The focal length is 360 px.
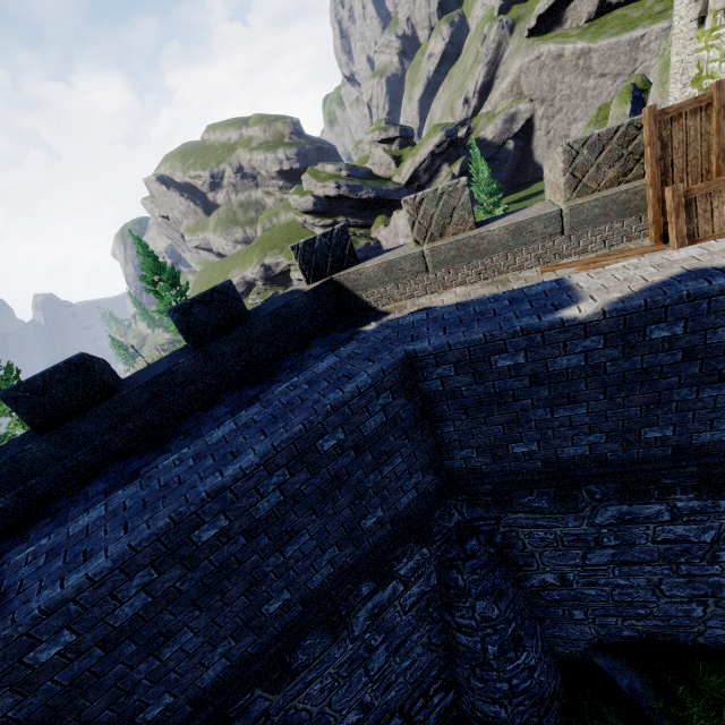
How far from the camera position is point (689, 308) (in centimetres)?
370

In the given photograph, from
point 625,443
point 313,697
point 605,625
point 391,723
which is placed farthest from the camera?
point 605,625

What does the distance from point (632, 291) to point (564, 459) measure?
2.43m

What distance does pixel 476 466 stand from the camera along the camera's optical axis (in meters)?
5.42

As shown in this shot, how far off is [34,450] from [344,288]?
6484 mm

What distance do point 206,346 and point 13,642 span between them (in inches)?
198

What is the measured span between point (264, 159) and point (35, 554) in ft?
275

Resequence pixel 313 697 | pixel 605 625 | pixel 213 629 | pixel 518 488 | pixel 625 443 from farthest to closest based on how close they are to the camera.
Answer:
pixel 605 625 → pixel 313 697 → pixel 518 488 → pixel 625 443 → pixel 213 629

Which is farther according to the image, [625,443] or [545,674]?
[545,674]

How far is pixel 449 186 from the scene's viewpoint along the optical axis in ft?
23.8

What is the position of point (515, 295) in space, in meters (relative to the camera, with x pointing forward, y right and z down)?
(4.68, 1.98, -0.87)

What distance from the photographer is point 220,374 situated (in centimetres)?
752

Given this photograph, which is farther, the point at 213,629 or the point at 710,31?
the point at 710,31

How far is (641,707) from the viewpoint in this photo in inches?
316

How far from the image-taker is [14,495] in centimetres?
607

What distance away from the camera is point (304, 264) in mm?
8234

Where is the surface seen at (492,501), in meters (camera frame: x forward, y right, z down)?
(6.53, 2.34, 2.50)

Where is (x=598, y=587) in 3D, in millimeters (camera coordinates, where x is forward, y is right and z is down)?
(7453, 4856, 4623)

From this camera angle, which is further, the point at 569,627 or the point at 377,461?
the point at 569,627

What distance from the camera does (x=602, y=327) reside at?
3955 mm

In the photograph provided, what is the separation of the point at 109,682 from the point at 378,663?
16.3ft

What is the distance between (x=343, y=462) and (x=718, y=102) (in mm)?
7988

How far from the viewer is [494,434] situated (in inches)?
198
